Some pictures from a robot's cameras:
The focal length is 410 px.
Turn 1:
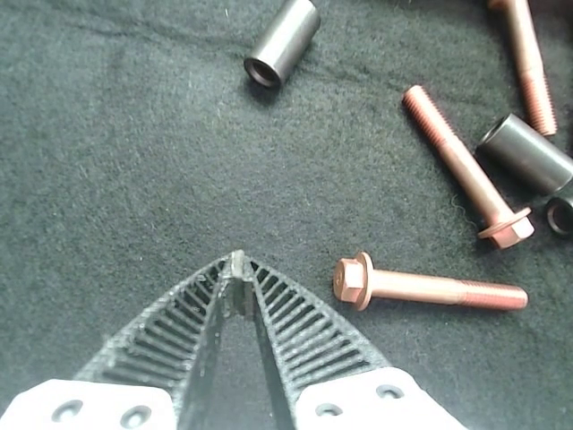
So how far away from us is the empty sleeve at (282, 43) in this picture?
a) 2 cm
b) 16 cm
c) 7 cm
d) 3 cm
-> b
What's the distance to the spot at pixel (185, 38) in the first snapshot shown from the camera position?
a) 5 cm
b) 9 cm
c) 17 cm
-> c
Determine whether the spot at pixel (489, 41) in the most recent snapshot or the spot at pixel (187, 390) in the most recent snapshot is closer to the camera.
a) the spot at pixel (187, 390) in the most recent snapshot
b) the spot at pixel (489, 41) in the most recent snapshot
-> a
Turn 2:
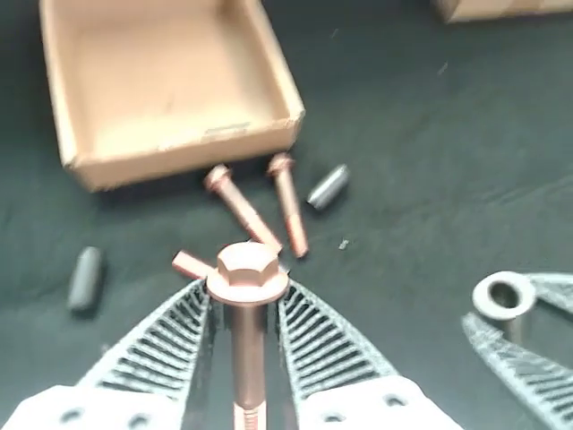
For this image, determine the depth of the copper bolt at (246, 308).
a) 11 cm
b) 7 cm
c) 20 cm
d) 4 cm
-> a
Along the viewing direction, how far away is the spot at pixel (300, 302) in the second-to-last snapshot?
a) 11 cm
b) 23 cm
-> a
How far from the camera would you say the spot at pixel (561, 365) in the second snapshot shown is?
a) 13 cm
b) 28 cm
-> b
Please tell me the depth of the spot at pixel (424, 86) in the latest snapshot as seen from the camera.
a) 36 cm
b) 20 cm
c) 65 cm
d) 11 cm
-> a
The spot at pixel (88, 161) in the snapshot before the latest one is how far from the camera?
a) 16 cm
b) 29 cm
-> a
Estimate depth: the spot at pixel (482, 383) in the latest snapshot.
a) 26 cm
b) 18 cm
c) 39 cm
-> a
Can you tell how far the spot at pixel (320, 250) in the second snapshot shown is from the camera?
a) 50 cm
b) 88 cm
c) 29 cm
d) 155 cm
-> c
